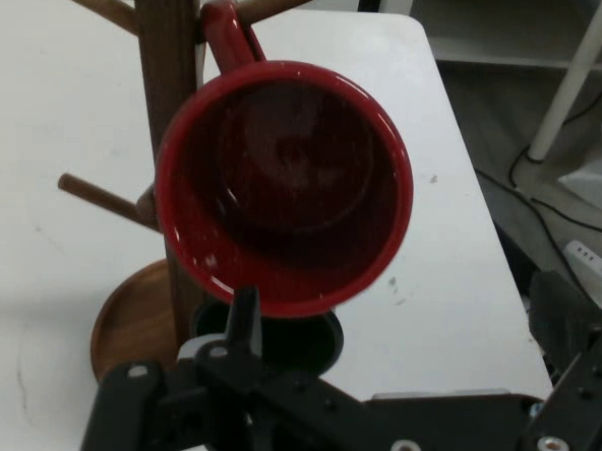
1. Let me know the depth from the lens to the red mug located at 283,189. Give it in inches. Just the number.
12.3
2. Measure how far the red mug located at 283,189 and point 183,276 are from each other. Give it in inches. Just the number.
3.1
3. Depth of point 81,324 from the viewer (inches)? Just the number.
17.7
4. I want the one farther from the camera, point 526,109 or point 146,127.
point 526,109
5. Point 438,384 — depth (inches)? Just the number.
17.9
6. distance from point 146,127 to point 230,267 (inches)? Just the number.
14.2
